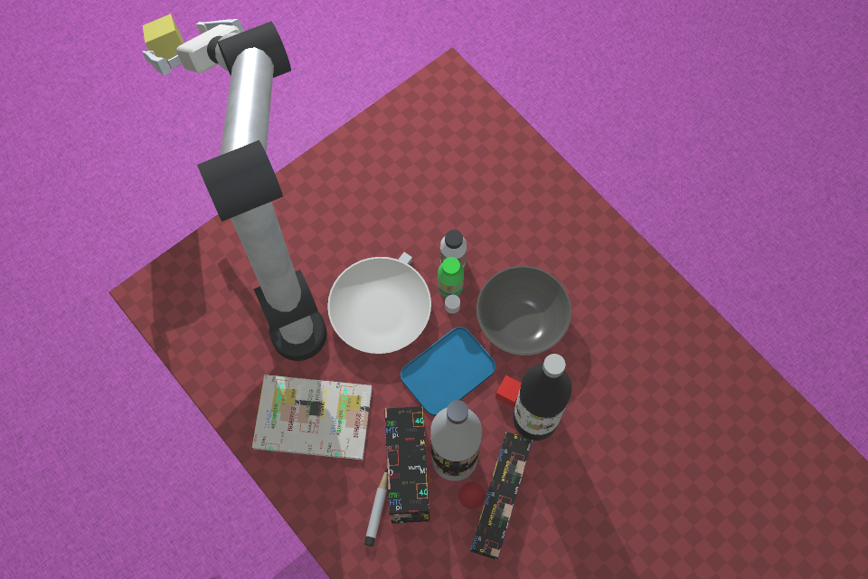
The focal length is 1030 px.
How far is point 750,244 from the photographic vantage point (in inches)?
101.05

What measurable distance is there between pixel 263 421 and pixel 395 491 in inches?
10.81

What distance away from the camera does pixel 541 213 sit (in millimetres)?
1858

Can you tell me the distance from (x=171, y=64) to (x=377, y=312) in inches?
21.15

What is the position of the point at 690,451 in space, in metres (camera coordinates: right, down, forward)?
(0.422, 0.267, 1.697)

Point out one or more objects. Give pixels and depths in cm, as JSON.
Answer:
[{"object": "ball", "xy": [471, 495], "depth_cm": 162.9}, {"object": "box", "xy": [406, 465], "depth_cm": 159.3}]

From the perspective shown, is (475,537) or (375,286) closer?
(475,537)

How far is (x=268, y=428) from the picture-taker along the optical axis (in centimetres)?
170.3

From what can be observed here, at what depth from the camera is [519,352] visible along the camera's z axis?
1.727m

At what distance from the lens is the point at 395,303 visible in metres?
1.791

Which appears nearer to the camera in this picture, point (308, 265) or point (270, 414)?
point (270, 414)

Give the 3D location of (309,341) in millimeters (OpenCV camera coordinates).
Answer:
(-209, 87, 1733)

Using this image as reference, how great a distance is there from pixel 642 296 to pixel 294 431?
2.108 ft

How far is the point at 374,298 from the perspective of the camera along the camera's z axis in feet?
5.888

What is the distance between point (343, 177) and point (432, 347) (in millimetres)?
367

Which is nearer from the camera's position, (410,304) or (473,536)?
(473,536)

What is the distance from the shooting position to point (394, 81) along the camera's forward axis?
274.5cm

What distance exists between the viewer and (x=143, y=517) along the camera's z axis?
2325 mm
